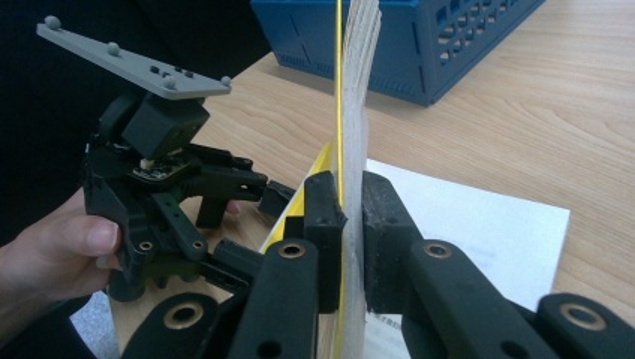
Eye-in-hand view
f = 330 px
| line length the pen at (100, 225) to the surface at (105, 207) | no pen visible |
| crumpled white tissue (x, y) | can't see any crumpled white tissue |
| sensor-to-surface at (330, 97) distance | 35.0 cm |
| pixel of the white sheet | (481, 217) |
